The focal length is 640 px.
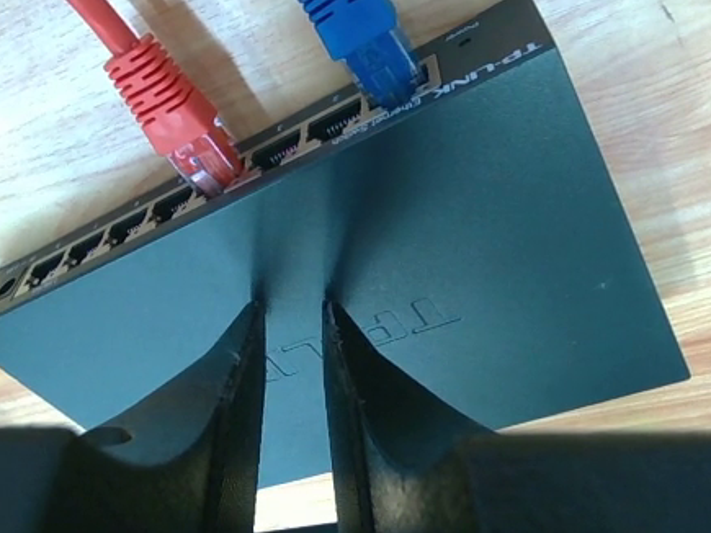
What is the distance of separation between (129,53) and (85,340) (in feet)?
0.251

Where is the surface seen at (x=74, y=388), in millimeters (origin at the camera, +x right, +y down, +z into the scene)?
(-77, 33, 168)

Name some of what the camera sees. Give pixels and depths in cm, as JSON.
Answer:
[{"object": "blue plug", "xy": [355, 7], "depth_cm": 10.6}, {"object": "red plug", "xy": [177, 113], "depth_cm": 12.0}]

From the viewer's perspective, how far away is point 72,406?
0.570ft

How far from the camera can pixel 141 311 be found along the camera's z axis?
0.147 metres

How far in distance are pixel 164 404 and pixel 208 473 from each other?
0.028 m

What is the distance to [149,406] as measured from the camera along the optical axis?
0.282ft

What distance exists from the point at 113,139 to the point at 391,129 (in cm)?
7.0

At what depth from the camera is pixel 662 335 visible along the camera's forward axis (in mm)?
150

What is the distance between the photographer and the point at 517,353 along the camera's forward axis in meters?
0.156

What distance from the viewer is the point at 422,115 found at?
0.110 meters

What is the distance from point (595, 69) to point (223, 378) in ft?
0.316

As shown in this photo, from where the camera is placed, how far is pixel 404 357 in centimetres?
15.8

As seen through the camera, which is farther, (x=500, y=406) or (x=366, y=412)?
(x=500, y=406)

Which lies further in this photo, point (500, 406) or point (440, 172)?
point (500, 406)

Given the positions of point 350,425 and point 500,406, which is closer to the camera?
point 350,425

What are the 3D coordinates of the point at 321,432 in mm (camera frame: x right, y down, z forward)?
(-10, 46, 178)

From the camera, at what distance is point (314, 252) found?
0.132 metres
